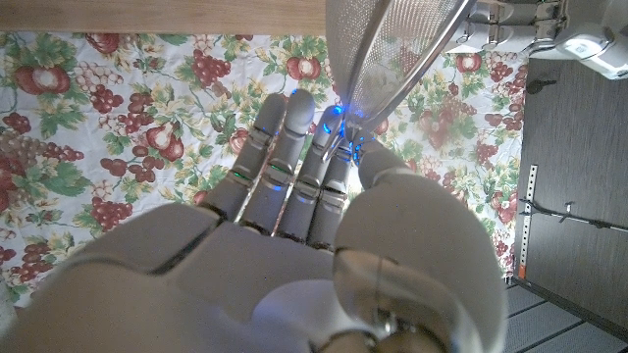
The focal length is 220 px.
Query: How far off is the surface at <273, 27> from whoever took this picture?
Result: 53.2 centimetres
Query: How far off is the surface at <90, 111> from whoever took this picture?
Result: 50.6 centimetres
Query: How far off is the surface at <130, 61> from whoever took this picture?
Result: 50.7 centimetres
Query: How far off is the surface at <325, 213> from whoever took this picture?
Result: 12.1 centimetres
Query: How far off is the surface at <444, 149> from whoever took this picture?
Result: 73.9 centimetres
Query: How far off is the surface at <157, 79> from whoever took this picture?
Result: 52.5 centimetres
